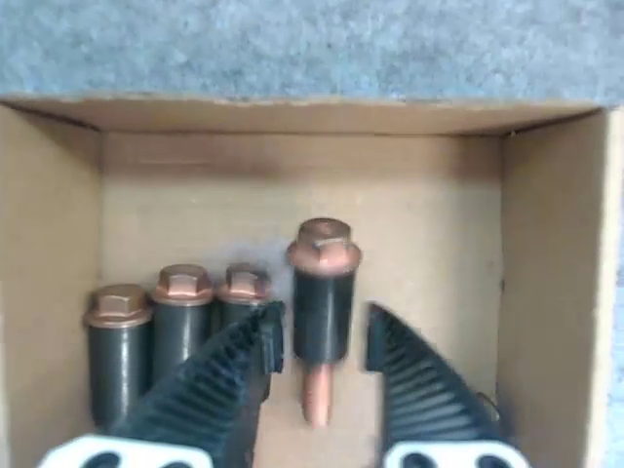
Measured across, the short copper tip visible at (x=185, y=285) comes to 16 mm.
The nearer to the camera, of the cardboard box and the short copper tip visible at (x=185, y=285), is the short copper tip visible.
